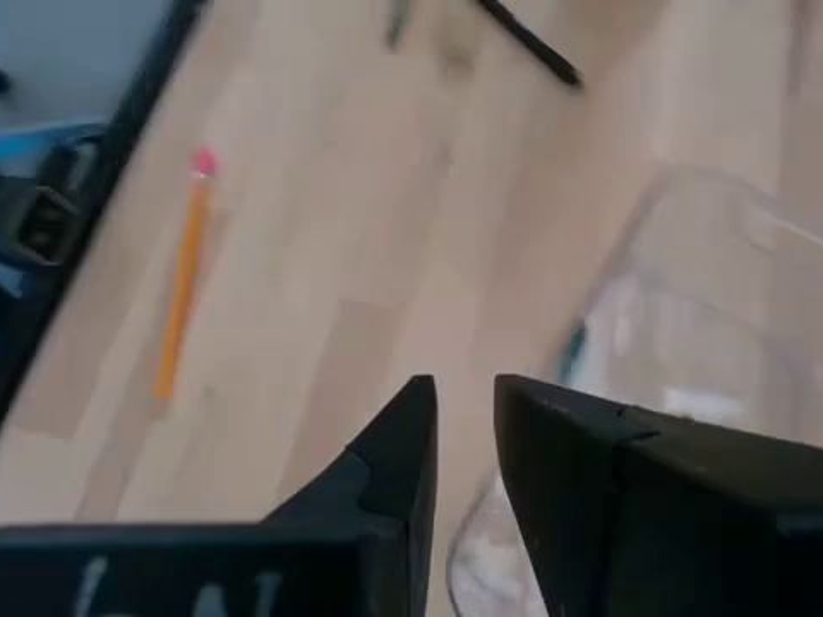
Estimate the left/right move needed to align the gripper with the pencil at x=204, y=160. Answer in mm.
left 176
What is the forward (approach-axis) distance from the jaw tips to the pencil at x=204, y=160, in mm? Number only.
336
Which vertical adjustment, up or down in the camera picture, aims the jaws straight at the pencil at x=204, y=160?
up
